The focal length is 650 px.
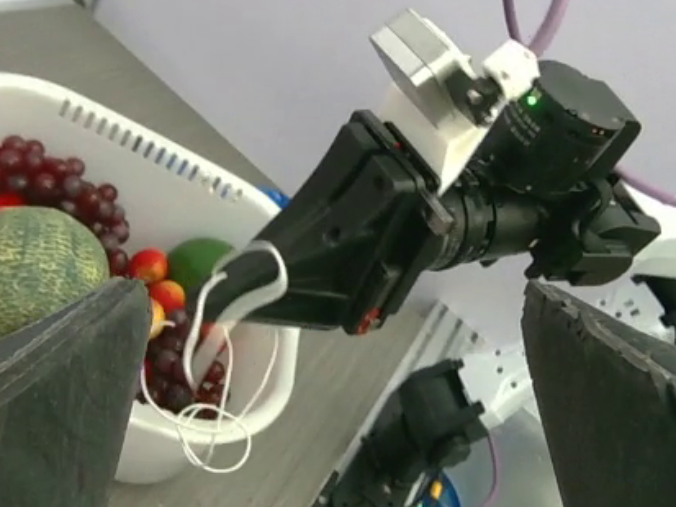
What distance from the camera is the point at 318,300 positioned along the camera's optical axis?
1.081 ft

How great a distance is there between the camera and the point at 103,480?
4.88 inches

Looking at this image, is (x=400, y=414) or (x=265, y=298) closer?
(x=265, y=298)

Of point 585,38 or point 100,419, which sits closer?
point 100,419

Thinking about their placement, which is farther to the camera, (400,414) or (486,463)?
(486,463)

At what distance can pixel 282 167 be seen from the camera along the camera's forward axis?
95.9 cm

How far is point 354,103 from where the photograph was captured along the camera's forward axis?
0.870 meters

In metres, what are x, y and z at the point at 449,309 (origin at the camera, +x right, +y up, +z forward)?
(0.166, -0.083, 0.961)

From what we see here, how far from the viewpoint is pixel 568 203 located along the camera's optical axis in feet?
1.186

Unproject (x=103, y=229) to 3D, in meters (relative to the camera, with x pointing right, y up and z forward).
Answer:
(-0.218, 0.022, 0.599)

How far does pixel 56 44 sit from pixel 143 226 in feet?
1.233

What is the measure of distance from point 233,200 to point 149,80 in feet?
1.272

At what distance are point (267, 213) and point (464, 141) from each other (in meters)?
0.374

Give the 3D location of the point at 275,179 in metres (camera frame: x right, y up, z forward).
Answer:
(-0.094, 0.113, 0.972)

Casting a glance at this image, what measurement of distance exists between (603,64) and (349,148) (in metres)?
0.544

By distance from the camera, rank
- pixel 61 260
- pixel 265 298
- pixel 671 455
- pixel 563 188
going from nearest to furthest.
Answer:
pixel 671 455 → pixel 265 298 → pixel 563 188 → pixel 61 260

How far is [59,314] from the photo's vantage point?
116 mm

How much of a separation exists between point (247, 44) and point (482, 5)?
33.9 cm

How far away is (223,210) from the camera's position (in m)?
0.634

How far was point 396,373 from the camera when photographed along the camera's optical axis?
812mm

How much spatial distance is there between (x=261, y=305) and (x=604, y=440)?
0.228m

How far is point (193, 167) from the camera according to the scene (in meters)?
0.611

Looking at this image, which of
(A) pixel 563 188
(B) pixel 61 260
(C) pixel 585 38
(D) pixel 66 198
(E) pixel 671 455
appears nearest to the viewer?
(E) pixel 671 455
